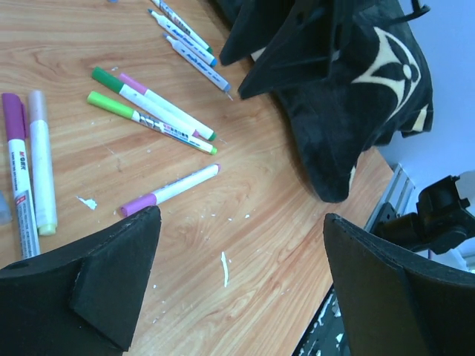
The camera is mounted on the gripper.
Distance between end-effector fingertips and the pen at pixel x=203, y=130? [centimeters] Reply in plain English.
Estimated at 21.1 centimeters.
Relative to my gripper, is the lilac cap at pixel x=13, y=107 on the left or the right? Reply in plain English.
Left, as far as I can tell.
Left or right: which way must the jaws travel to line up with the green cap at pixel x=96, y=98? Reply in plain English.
Left for the green cap at pixel x=96, y=98.
